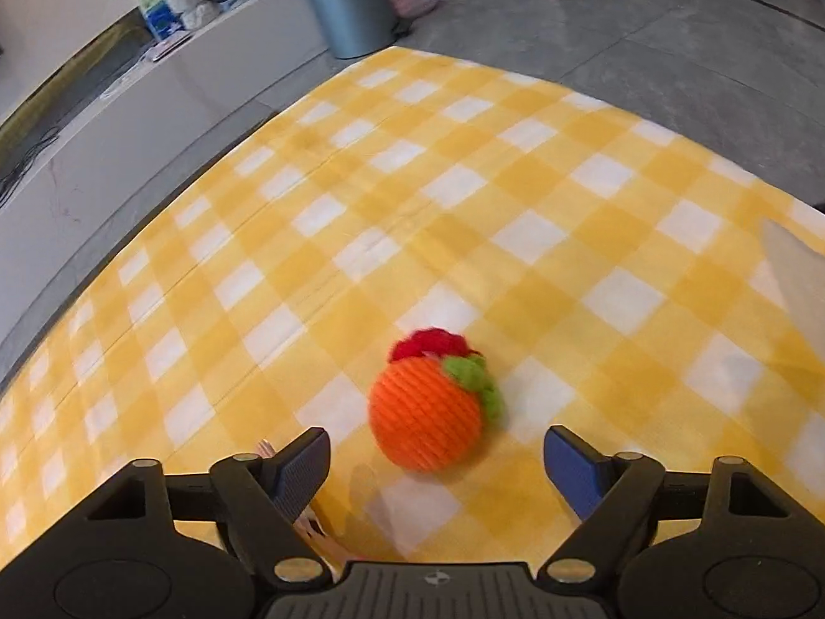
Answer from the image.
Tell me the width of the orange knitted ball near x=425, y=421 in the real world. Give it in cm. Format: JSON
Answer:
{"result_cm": 3.8}
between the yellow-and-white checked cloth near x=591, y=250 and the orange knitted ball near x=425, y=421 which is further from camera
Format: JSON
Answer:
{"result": "yellow-and-white checked cloth"}
